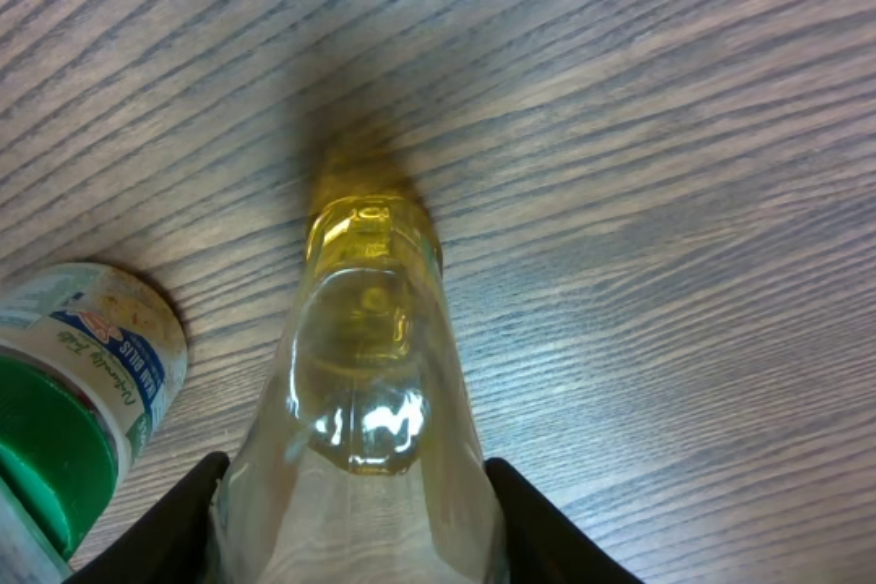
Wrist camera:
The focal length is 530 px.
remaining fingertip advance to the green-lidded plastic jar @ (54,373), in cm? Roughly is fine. 4 centimeters ahead.
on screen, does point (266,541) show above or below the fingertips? In the photo, point (266,541) is below the fingertips.
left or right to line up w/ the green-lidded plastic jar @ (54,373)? left
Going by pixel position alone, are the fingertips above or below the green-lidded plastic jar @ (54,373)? In the photo, the fingertips are below the green-lidded plastic jar @ (54,373).
